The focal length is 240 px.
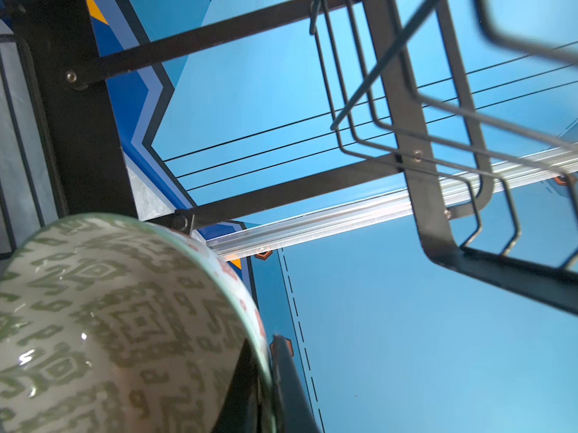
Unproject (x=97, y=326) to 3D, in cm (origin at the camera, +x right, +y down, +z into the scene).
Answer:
(-9.7, 5.2, 11.5)

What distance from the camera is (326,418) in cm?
43.1

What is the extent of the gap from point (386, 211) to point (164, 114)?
18.78 inches

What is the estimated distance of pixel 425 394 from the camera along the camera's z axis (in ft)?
1.446

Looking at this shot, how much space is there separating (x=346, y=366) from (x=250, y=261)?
26.9 centimetres

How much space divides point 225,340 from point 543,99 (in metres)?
0.597

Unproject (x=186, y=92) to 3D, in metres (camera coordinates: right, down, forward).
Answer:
(-0.115, -0.128, 0.258)

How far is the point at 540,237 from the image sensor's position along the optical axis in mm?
540

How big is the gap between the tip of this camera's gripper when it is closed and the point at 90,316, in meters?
0.092

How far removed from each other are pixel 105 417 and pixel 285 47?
303mm

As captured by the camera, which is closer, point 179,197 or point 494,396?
point 179,197

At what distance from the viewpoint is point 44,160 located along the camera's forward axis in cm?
15.7

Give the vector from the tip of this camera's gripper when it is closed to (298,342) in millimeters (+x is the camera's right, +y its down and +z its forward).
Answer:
(24, 180, 387)

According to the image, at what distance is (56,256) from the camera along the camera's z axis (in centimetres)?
9.1

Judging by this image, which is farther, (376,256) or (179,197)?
(376,256)

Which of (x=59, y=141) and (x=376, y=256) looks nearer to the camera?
(x=59, y=141)

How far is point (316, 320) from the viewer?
49.7 centimetres

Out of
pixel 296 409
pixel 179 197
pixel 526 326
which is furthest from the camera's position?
pixel 526 326

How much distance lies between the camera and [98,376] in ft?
0.376

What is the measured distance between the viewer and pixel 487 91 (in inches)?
15.24

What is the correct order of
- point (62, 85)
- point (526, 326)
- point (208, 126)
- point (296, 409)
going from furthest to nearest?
1. point (526, 326)
2. point (208, 126)
3. point (62, 85)
4. point (296, 409)

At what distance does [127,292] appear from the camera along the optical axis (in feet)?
0.386

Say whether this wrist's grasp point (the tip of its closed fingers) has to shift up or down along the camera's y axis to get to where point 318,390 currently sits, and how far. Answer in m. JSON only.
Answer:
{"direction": "down", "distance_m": 0.243}

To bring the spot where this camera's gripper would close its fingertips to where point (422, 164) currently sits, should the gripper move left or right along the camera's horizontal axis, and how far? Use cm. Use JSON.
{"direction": "right", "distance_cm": 8.3}

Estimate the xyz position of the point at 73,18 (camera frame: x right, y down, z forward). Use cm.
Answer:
(-13.3, -11.4, 13.5)

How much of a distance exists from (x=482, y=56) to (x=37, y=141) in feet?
1.577

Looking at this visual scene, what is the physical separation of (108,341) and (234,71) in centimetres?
25.0
